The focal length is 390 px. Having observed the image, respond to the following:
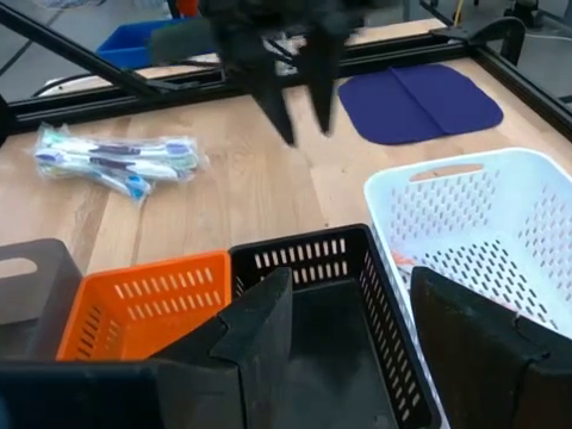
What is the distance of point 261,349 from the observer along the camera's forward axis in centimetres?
6.9

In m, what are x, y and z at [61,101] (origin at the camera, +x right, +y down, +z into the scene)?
(-0.346, -0.174, 0.617)

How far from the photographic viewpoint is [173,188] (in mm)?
450

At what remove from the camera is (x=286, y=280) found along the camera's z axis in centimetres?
9.4

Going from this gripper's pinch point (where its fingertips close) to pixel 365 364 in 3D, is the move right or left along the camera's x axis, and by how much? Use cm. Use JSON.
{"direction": "right", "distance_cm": 3.9}

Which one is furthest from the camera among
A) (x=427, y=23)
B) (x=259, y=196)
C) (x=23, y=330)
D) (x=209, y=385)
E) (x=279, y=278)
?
(x=427, y=23)

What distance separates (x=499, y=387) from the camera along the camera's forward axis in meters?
0.06

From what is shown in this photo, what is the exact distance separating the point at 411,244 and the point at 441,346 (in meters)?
0.27

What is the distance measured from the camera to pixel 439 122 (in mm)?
469

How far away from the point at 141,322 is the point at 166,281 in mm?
48

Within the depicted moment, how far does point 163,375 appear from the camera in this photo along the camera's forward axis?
3.6 centimetres

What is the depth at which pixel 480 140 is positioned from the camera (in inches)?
17.24

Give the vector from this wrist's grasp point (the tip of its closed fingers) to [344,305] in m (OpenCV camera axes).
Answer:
(0.030, 0.055, 0.199)

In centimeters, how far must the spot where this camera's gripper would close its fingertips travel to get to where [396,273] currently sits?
12.6

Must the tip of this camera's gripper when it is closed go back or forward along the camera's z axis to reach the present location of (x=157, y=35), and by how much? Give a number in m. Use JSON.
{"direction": "forward", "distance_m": 0.116}

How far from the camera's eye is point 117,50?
2181 mm

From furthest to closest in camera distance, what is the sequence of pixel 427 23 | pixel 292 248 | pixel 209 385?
pixel 427 23, pixel 292 248, pixel 209 385

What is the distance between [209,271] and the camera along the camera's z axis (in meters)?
0.30

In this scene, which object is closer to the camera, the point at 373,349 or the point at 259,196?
the point at 373,349

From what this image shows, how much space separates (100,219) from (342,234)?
278 millimetres

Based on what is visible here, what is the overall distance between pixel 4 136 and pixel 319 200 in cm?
48.9

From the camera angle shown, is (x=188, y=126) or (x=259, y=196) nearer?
(x=259, y=196)

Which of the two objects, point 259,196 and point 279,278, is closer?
point 279,278

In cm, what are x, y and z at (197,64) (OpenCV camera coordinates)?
(-15.3, -26.0, 68.0)

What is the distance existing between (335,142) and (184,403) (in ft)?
1.48

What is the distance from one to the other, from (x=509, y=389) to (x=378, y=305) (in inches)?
8.56

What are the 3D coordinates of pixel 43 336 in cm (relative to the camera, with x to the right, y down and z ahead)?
(-14.8, 7.5, 24.5)
